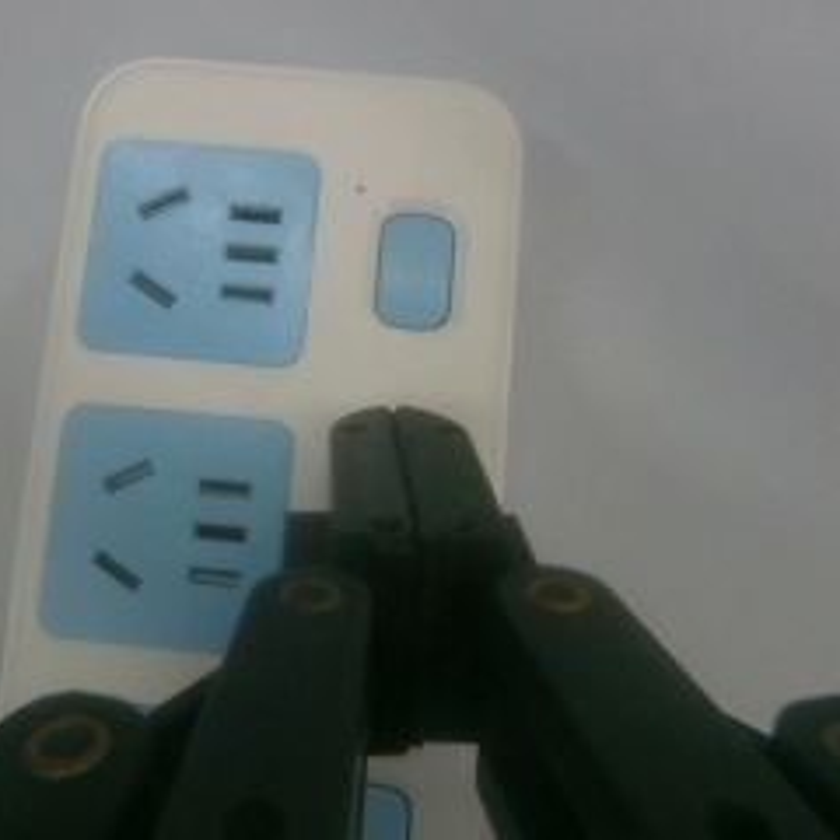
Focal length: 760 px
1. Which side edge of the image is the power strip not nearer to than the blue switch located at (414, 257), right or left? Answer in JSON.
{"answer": "right"}
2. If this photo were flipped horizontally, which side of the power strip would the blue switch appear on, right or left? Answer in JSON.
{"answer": "left"}
